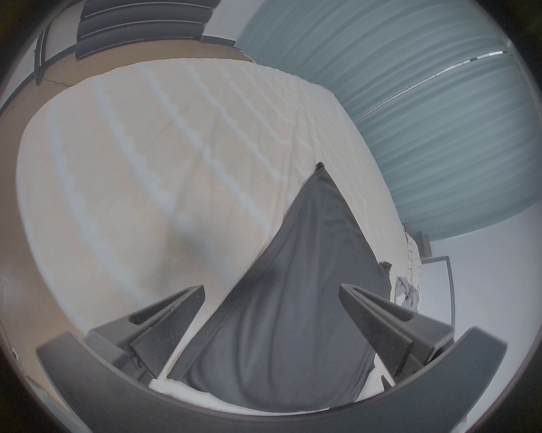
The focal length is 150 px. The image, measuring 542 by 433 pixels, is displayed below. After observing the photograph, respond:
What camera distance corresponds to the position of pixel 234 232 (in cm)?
16.2

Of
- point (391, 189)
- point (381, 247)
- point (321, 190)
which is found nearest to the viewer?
point (321, 190)

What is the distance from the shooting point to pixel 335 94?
103.3cm

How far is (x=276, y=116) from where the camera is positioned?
0.281 metres

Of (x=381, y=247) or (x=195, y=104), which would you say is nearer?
(x=195, y=104)

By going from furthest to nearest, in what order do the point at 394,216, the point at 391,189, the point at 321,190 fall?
the point at 391,189
the point at 394,216
the point at 321,190

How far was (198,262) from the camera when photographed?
0.428 ft

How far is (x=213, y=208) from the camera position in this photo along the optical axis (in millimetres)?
154

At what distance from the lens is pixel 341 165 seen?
0.410 m

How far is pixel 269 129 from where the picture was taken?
25.3 centimetres

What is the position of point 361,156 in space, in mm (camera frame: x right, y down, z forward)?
(466, -310, 644)

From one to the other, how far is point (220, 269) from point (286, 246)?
91mm

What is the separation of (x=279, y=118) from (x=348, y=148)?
15.54 inches

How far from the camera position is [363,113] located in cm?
100.2

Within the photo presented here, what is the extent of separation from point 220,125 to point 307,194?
18.1 cm

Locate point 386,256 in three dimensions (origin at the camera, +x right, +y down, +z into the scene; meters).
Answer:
(0.507, 0.175, 0.522)

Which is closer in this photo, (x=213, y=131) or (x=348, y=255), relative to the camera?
(x=213, y=131)

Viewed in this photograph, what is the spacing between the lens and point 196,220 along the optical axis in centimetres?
14.0

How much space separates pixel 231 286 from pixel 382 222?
0.711 meters

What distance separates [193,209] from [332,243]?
23.8 centimetres

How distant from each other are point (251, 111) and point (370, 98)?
137.9 cm

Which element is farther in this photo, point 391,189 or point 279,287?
point 391,189

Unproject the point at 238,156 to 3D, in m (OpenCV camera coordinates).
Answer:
(-0.044, -0.084, 0.194)
